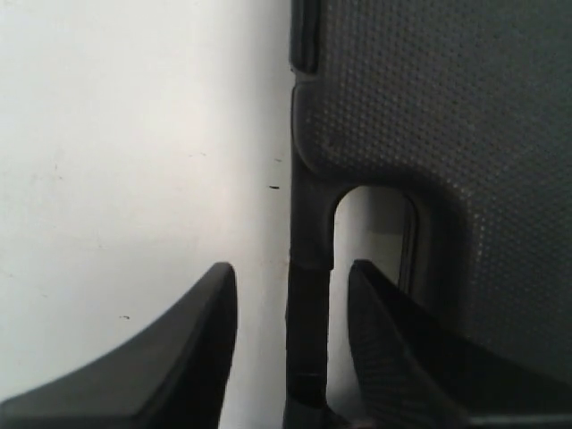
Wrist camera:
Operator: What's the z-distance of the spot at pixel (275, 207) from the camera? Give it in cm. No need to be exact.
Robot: 18 cm
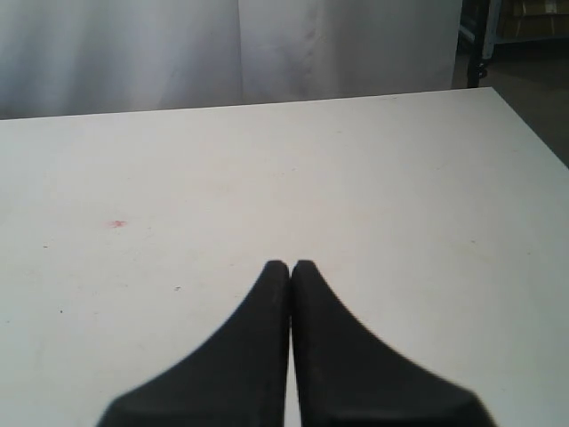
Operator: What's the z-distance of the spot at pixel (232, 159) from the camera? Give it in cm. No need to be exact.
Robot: 55 cm
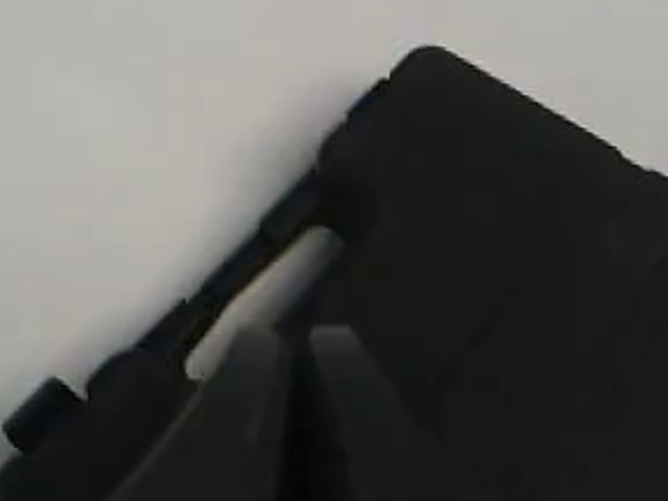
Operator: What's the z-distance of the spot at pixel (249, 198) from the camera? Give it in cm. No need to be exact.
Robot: 52 cm
